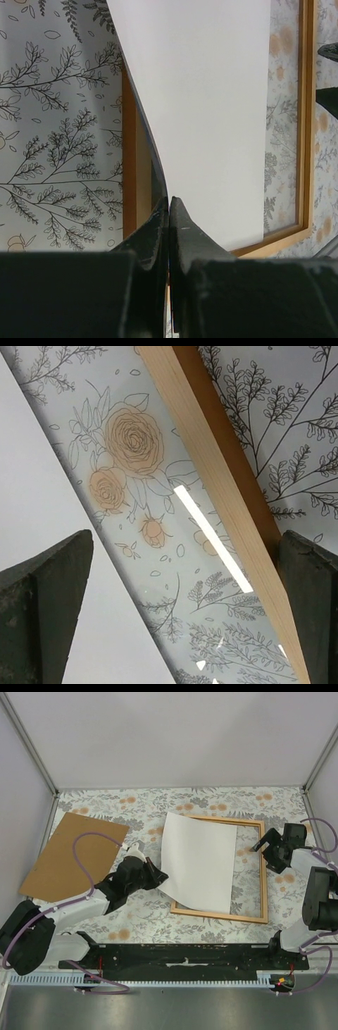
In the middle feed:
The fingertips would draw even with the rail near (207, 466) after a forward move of 1.8 cm.
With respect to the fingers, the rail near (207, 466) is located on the right.
